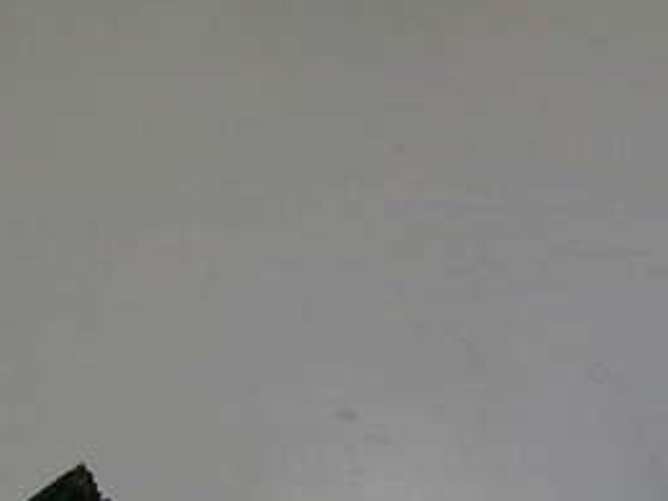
Q1. Which one's nearer, the bare white table at <426, 231> or the spot at <387, 423>?
(a) the bare white table at <426, 231>
(b) the spot at <387, 423>
A1. b

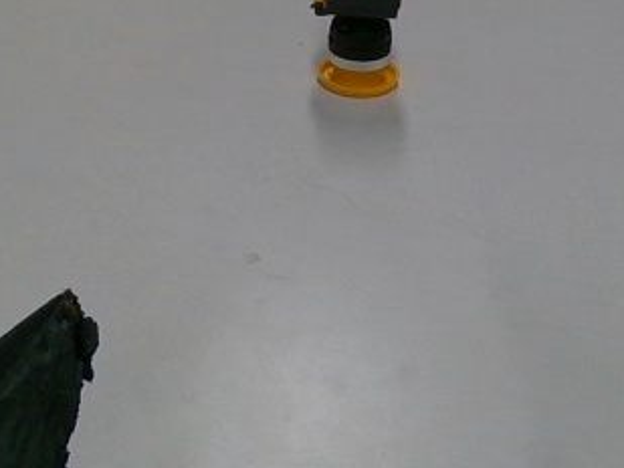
Q2. Which one's nearer, the spot at <291, 333> or the yellow button at <360, 23>?
(a) the yellow button at <360, 23>
(b) the spot at <291, 333>
A2. b

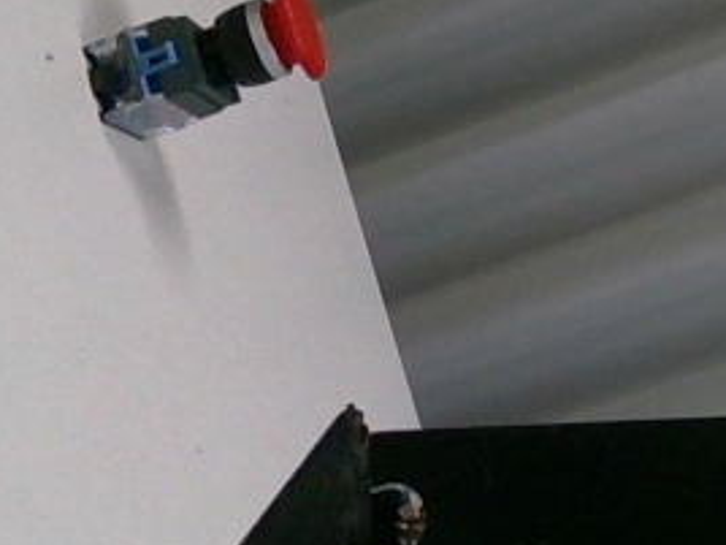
Q3. Which one's nearer, the spot at <33, 454> or the red button at <209, 61>?
(a) the spot at <33, 454>
(b) the red button at <209, 61>
A3. a

